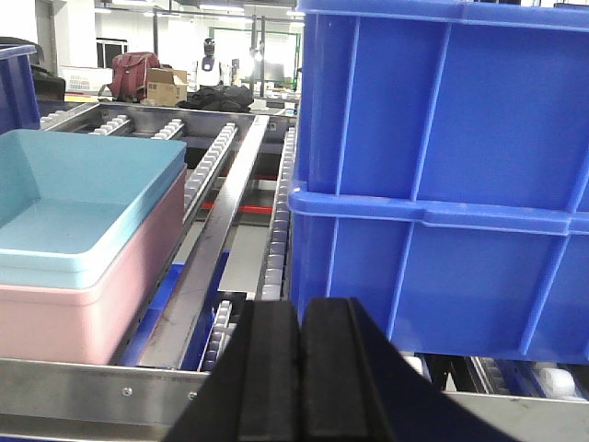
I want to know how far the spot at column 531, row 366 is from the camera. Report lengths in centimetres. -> 46.7
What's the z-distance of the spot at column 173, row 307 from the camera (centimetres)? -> 48.2
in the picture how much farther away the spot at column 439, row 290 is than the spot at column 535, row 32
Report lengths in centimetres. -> 10.3
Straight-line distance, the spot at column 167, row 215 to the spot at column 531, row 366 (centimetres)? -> 42.6
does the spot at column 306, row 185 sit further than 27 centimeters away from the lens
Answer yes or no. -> yes
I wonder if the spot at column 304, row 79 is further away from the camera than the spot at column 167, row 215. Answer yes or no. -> no
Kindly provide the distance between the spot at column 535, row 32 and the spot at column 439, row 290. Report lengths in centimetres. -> 23.0
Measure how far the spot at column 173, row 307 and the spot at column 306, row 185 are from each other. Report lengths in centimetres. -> 19.8
